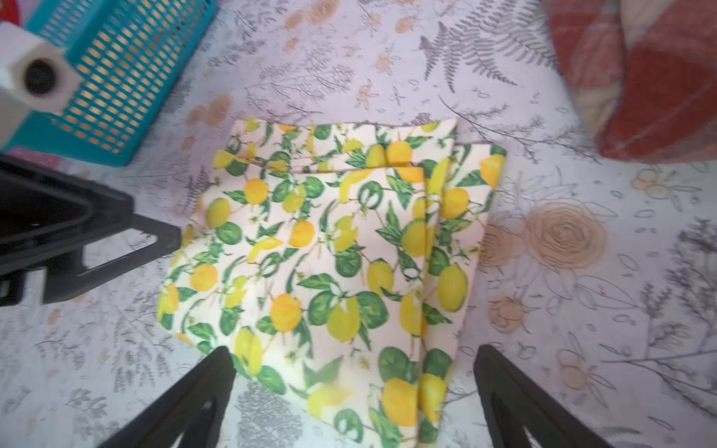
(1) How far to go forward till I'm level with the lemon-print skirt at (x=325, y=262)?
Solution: ~3.4 inches.
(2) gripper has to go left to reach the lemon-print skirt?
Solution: Yes.
